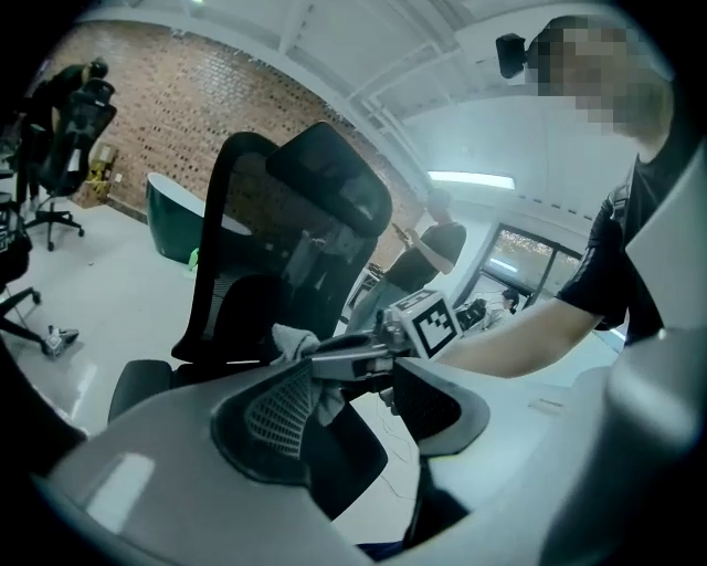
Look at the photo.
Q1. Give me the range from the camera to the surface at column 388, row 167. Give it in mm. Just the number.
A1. 2441

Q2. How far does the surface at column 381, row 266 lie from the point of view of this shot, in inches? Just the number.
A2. 127.8

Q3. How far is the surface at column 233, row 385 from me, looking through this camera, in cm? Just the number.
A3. 5.0

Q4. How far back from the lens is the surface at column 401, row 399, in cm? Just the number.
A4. 8.2

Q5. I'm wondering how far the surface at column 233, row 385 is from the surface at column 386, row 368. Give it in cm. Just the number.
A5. 14.8

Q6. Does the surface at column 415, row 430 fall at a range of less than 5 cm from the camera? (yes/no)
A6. no

